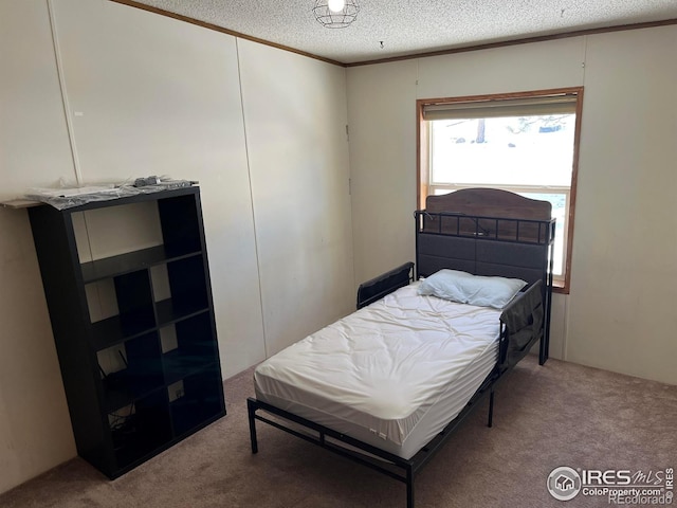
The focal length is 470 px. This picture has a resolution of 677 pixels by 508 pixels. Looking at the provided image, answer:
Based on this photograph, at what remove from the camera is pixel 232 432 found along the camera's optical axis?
2.92 meters

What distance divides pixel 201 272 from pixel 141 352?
592 millimetres

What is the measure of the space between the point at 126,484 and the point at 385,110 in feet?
11.0

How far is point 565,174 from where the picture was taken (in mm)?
3561

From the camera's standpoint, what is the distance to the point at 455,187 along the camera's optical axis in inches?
160

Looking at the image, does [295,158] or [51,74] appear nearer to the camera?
[51,74]

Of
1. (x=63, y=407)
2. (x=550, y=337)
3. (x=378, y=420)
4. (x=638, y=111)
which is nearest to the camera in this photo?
(x=378, y=420)

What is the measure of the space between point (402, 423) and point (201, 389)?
157cm

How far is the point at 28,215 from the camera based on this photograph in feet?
7.78

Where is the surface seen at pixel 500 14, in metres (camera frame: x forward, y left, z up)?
(2.82, -0.98, 1.44)

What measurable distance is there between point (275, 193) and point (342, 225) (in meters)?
0.95

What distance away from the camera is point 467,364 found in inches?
97.3

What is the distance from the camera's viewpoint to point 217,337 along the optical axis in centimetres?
322

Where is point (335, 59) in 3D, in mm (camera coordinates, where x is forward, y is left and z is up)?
(4094, 23, 1696)

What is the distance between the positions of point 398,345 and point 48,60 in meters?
2.35

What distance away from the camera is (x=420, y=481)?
242cm

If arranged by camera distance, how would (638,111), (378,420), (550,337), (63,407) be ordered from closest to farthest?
1. (378,420)
2. (63,407)
3. (638,111)
4. (550,337)

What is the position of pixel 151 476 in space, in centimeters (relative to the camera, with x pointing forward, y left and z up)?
(254, 101, -121)

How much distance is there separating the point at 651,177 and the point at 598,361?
1.38m

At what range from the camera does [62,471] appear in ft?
8.48

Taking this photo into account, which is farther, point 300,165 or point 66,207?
point 300,165

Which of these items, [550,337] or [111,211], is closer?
[111,211]

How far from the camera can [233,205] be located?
338cm
